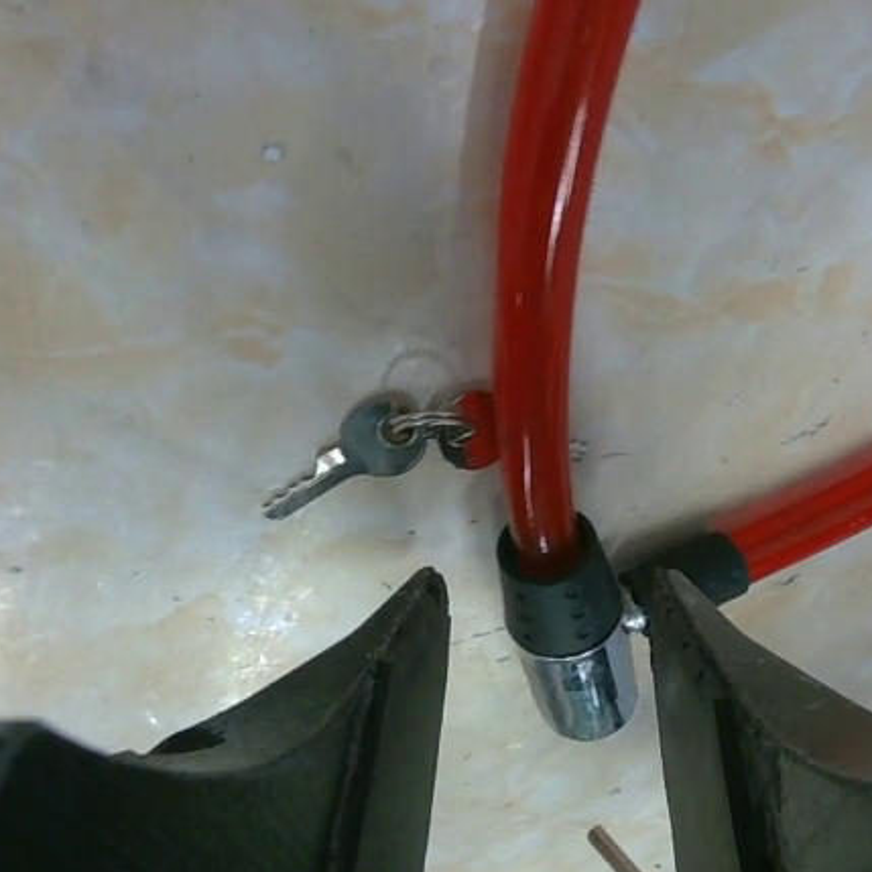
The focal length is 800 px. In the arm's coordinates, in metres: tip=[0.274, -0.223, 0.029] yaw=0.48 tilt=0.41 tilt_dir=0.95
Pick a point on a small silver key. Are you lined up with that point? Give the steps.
Small silver key: at (366, 448)
Spot straight below the gripper: (552, 591)
Offset right in the image ≈ -0.027 m
Offset up in the image ≈ 0.030 m
Image right, in the arm's axes = (cos(yaw), sin(yaw)) = (cos(0.48), sin(0.48)) = (0.887, 0.462)
Image up, in the arm's axes = (-sin(yaw), cos(yaw)) = (-0.462, 0.887)
Move = offset right × image right + offset up × image up = -0.027 × (0.887, 0.462) + 0.030 × (-0.462, 0.887) = (-0.038, 0.014) m
Target = tip + move = (0.274, -0.223) + (-0.038, 0.014) = (0.236, -0.209) m
Length of the move = √((-0.038)² + 0.014²) = 0.040 m
Lined up (within 0.02 m)? 0.040 ≥ 0.02, so no
